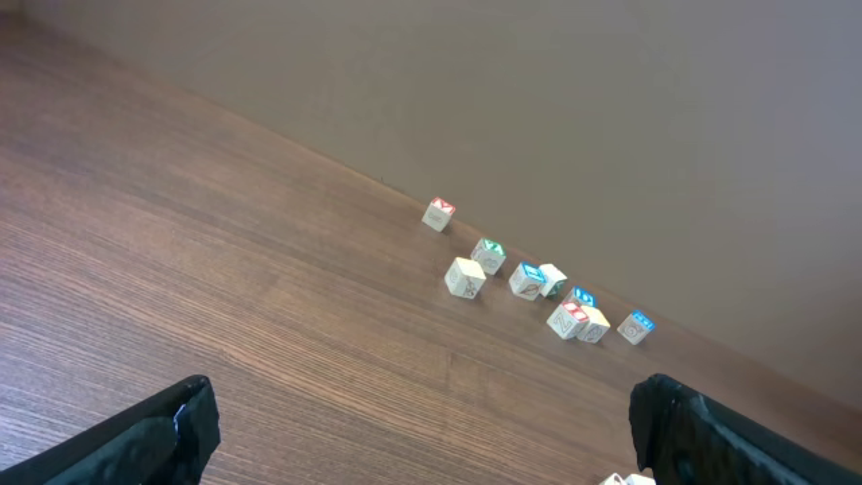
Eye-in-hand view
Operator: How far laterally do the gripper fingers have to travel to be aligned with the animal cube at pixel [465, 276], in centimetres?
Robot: right by 3.4 centimetres
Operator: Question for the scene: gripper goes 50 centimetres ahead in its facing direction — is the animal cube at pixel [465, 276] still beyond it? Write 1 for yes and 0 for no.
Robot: 0
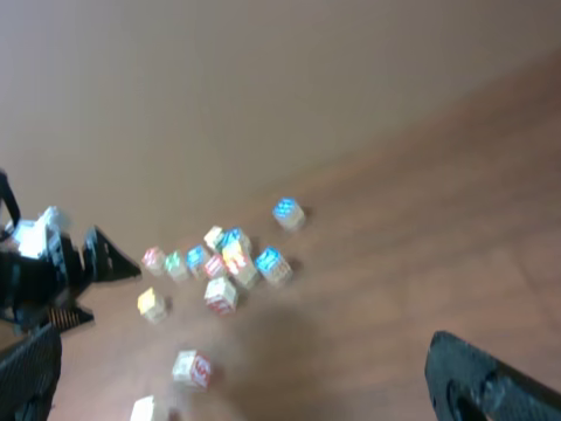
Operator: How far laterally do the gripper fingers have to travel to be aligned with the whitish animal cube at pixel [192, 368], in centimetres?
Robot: left by 6.0 centimetres
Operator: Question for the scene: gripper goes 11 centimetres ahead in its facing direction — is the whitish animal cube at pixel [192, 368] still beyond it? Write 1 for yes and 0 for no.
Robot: 1
